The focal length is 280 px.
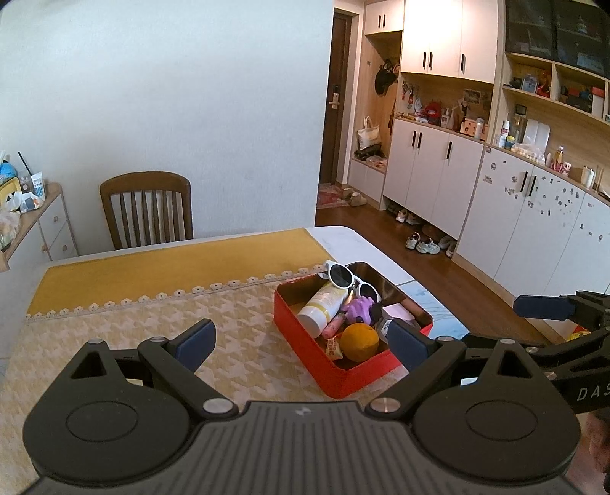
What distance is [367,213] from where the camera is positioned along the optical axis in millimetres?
2739

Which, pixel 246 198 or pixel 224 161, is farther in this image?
pixel 246 198

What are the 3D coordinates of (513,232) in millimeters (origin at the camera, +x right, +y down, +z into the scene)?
(1401, -145, 1512)

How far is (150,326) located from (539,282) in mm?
2019

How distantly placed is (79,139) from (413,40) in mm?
2504

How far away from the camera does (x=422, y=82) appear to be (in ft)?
6.970

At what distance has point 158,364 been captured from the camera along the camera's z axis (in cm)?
7.4

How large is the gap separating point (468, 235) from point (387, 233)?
72.3 cm

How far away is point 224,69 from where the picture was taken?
97.4 centimetres

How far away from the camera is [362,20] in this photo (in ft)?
7.258

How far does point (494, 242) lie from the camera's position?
5.483ft

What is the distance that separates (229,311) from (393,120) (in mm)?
2495

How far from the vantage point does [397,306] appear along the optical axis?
1.411ft

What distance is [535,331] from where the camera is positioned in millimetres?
1378

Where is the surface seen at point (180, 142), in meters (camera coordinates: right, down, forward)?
(-0.514, -0.470, 1.064)

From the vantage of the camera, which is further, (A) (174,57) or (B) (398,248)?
(B) (398,248)

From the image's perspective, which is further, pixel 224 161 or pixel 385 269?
pixel 224 161
